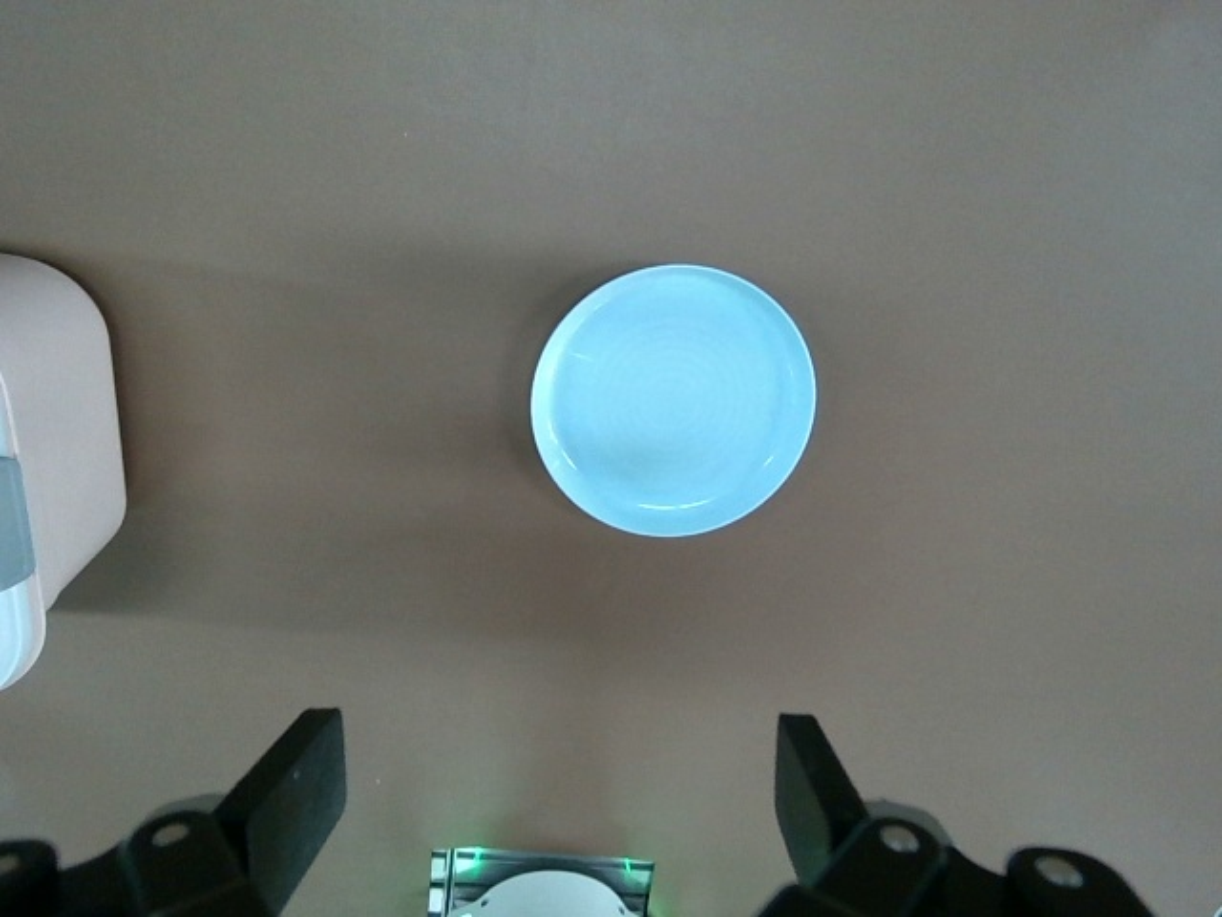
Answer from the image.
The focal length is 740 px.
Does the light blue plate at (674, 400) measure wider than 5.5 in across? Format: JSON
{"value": true}
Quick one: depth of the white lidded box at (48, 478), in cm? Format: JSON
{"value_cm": 39}
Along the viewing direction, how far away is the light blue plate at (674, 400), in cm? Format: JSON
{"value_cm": 49}
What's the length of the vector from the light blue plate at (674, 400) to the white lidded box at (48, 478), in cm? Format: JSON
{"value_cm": 36}
